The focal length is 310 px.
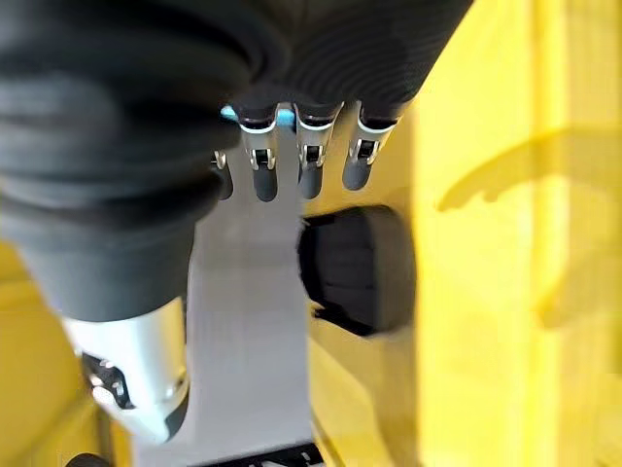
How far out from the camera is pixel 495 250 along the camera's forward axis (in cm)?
19.9

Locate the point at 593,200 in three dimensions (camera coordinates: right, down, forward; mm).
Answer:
(159, -25, 162)

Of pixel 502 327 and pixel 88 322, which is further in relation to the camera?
pixel 502 327

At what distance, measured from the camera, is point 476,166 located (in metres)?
0.208

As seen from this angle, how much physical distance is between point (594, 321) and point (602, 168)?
0.083m

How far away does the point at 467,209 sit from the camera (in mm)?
218

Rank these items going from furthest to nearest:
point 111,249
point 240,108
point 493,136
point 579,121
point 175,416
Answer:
point 493,136 → point 579,121 → point 240,108 → point 175,416 → point 111,249

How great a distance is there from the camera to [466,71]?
0.209 metres

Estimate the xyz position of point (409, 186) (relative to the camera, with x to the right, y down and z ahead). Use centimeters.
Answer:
(10.3, -5.6, 27.8)

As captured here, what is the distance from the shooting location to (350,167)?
0.158 metres

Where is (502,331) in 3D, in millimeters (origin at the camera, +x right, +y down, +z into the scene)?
(132, 53, 196)

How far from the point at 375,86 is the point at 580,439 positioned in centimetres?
22.6

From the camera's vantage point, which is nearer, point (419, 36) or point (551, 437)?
point (419, 36)

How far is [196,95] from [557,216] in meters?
0.195

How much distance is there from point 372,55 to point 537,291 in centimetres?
17.5

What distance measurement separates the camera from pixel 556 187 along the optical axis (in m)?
0.165

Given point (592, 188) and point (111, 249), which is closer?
point (111, 249)

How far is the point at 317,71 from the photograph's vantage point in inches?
2.72

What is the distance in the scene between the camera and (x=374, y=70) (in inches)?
2.82

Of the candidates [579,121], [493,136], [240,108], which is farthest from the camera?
[493,136]

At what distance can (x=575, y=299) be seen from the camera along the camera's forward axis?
16.7cm

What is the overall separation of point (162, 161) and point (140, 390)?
2.11 inches

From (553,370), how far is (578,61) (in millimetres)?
165
